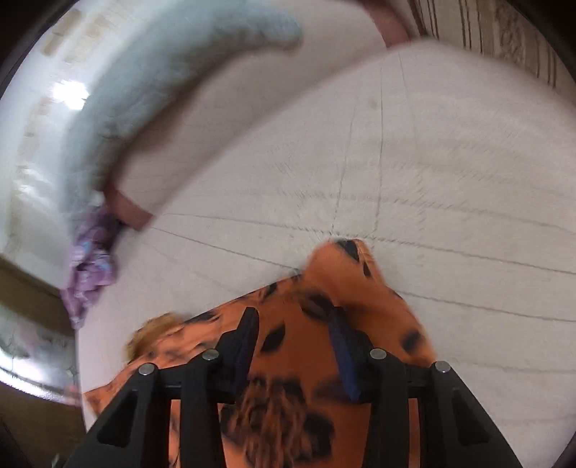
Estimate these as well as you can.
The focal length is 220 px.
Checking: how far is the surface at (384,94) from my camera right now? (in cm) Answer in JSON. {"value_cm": 21}
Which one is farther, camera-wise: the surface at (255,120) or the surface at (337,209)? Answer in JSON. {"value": "surface at (255,120)"}
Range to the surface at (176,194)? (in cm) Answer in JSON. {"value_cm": 38}
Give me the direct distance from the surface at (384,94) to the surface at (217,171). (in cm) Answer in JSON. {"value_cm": 27}
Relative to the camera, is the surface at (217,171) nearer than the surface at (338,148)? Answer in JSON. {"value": false}
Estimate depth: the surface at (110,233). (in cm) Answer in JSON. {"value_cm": 41}
